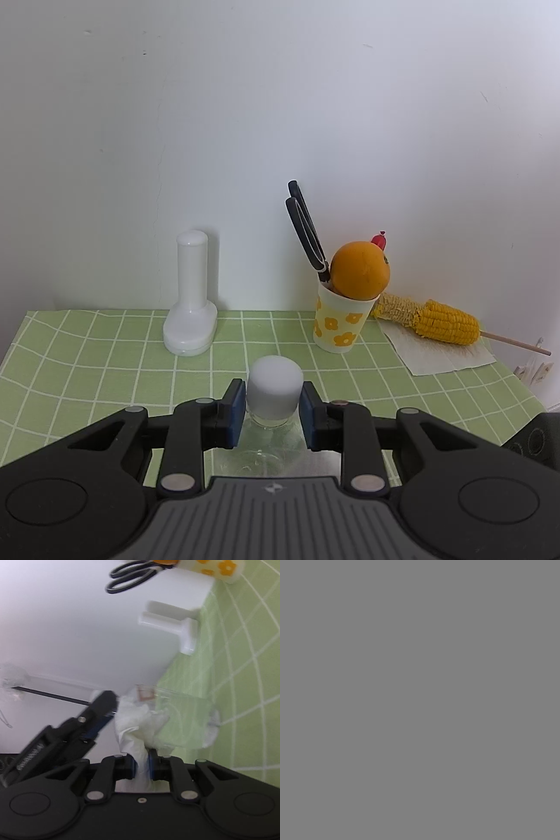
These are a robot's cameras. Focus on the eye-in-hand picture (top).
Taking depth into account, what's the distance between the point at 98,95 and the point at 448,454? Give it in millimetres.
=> about 387mm
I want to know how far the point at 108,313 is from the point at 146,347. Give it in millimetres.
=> about 87mm
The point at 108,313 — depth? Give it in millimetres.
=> about 370mm
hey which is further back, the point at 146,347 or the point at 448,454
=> the point at 146,347
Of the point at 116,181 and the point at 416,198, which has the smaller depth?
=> the point at 116,181
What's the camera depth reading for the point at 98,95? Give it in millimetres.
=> about 259mm
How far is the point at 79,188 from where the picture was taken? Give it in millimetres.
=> about 304mm
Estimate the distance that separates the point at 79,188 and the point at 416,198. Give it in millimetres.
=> about 405mm
